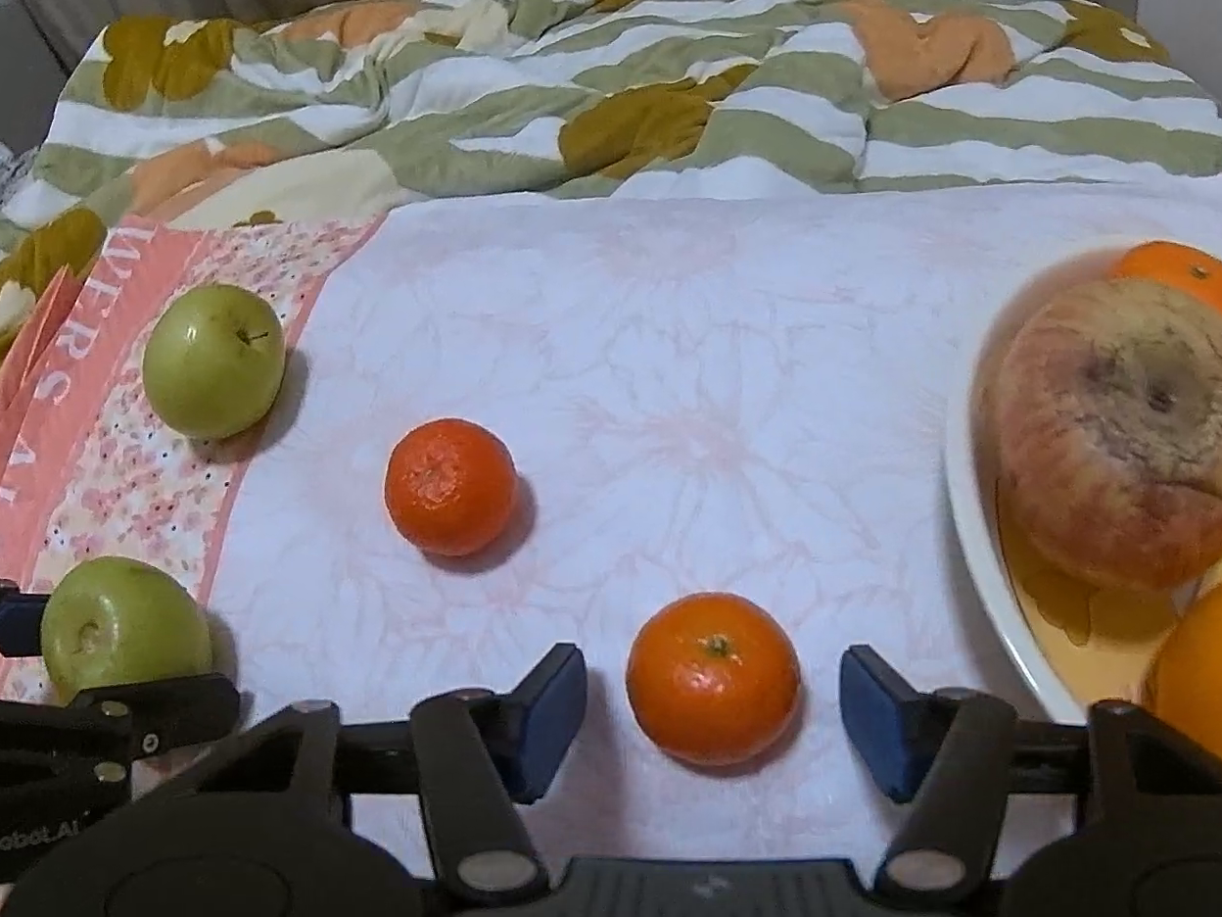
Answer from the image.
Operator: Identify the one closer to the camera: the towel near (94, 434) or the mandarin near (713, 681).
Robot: The mandarin.
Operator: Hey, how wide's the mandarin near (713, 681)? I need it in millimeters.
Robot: Approximately 37 millimeters.
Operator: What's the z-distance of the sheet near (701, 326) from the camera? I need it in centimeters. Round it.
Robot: Approximately 24 centimeters.
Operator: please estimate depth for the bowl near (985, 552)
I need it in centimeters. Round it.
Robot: Approximately 15 centimeters.
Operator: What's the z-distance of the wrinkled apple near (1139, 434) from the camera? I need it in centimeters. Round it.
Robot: Approximately 13 centimeters.
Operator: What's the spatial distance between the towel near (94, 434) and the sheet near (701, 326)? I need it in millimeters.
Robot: Approximately 266 millimeters.
